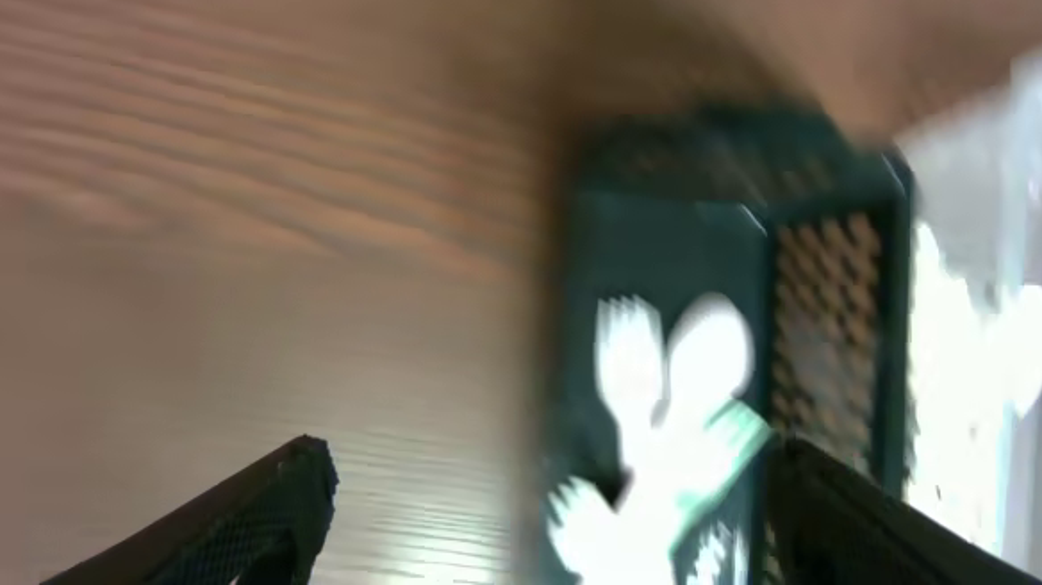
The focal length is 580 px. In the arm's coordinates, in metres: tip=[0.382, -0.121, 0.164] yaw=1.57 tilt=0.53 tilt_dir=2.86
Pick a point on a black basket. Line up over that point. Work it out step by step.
Black basket: pixel (736, 204)
Where the gripper would land: (478, 357)
Gap right in the picture ≈ 0.124 m
Gap up in the picture ≈ 0.075 m
Picture right, in the arm's axes = (cos(yaw), sin(yaw)) = (cos(1.57), sin(1.57)) = (0.001, 1.000)
Picture up, in the arm's axes = (-sin(yaw), cos(yaw)) = (-1.000, 0.001)
Move = gap right * picture right + gap up * picture up = 0.124 * (0.001, 1.000) + 0.075 * (-1.000, 0.001) = (-0.075, 0.124) m
Target = tip + move = (0.382, -0.121) + (-0.075, 0.124) = (0.307, 0.003) m
Length of the move = sqrt((-0.075)^2 + 0.124^2) = 0.145 m
Lined up before moving (within 0.02 m)? 0.145 >= 0.02, so no
